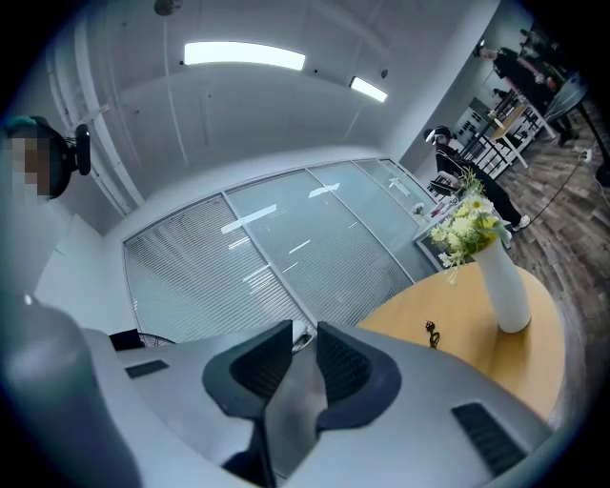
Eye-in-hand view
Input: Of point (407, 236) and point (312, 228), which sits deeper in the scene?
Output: point (407, 236)
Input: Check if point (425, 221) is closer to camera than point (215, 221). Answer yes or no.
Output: No
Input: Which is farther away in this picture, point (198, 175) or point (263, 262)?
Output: point (198, 175)
